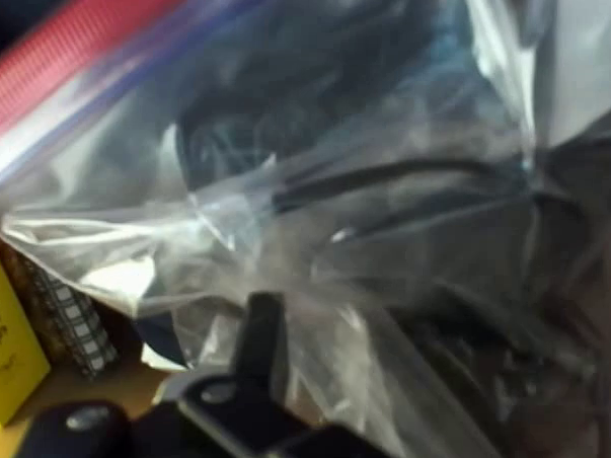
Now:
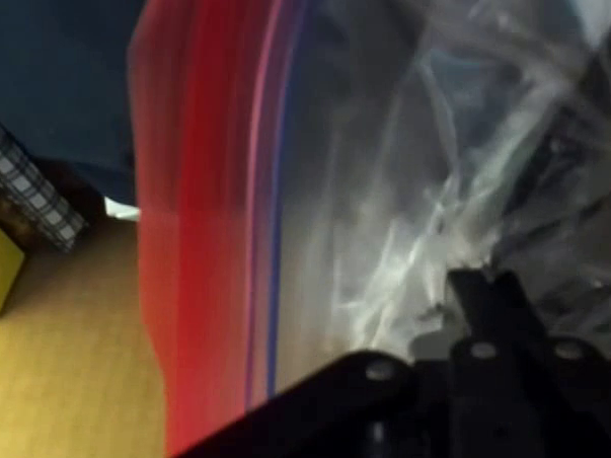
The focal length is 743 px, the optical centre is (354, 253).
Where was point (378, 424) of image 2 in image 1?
on the gripper
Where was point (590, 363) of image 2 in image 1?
on the gripper
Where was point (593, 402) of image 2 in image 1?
on the gripper
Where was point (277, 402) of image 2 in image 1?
on the gripper
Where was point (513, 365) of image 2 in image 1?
on the gripper
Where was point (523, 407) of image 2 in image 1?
on the gripper
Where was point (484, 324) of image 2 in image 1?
on the gripper
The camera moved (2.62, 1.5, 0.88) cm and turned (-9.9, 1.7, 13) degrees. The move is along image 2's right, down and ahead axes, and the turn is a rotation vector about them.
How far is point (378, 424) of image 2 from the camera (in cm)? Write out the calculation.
In image 1: it moves with the camera, so can't triangulate
Estimated depth ≈ 11.5 cm
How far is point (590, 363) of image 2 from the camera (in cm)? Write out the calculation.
In image 1: it moves with the camera, so can't triangulate
Estimated depth ≈ 12.5 cm
